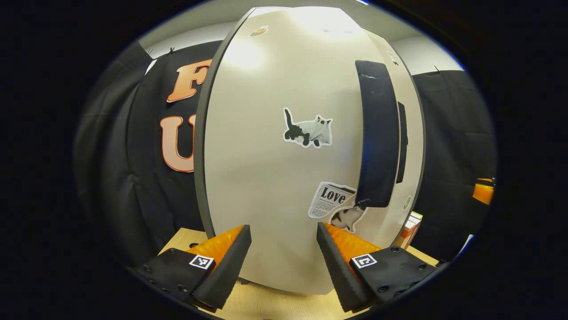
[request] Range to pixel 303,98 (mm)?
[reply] 192 mm
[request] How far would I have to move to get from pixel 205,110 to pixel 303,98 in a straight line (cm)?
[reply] 15.4 cm
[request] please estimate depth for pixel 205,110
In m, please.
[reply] 0.188 m
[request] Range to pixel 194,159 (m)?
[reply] 0.197 m
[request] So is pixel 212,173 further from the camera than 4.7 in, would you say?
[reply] yes
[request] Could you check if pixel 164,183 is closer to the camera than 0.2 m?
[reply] no
